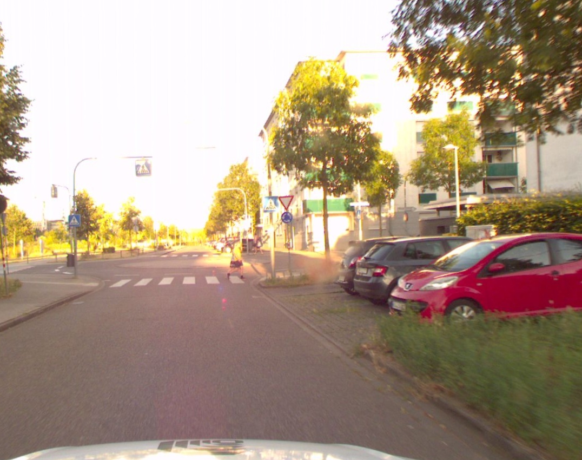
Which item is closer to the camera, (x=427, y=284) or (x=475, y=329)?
(x=475, y=329)

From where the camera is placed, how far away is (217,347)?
25.3ft

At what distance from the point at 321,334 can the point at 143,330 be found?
318 centimetres

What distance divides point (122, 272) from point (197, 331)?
70.2 feet

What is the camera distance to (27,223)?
58642mm

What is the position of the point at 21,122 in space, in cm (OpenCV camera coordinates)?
(-710, -281, 1277)

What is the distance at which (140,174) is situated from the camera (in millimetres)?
25705

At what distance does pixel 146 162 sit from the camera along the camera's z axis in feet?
84.5

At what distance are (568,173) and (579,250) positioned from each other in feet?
65.3

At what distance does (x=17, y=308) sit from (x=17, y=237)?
53.8 m

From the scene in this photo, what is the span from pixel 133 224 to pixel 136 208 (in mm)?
2687

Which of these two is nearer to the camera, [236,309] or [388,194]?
[236,309]

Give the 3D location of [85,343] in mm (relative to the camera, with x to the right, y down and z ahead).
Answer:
(-3362, 1815, 8014)

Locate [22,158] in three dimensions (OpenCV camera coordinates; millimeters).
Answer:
(-7439, -1972, 13429)

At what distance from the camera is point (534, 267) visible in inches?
346

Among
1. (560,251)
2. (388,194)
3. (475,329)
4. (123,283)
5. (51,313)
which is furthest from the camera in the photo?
(388,194)

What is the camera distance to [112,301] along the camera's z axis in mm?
14646

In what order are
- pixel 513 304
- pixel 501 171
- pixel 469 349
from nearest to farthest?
pixel 469 349, pixel 513 304, pixel 501 171

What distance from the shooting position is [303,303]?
13134 mm

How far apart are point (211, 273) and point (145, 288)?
805cm

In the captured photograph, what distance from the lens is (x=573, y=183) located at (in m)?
27.2

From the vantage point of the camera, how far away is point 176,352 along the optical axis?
24.0ft

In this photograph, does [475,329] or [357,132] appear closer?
[475,329]
